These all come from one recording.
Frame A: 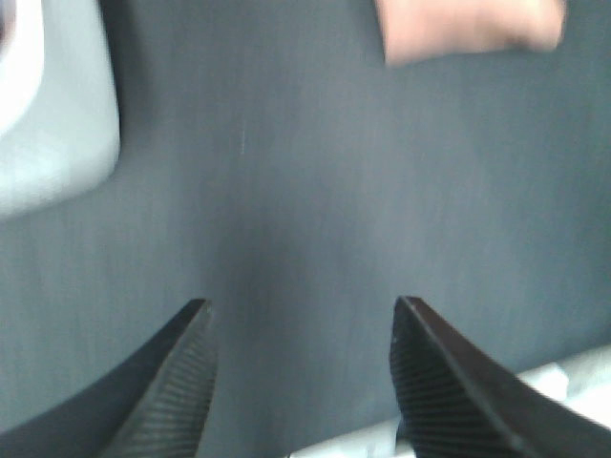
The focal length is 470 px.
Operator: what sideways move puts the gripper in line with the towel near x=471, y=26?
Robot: 0.166 m to the right.
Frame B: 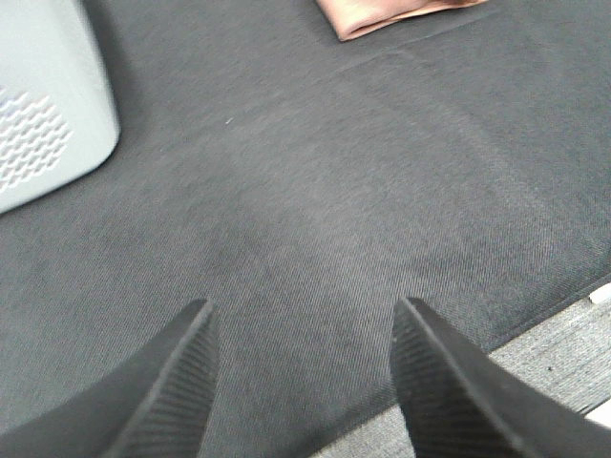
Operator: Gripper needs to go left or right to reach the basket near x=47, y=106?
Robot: Left.
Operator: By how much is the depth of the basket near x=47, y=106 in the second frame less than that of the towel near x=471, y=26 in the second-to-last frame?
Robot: 0.114 m.
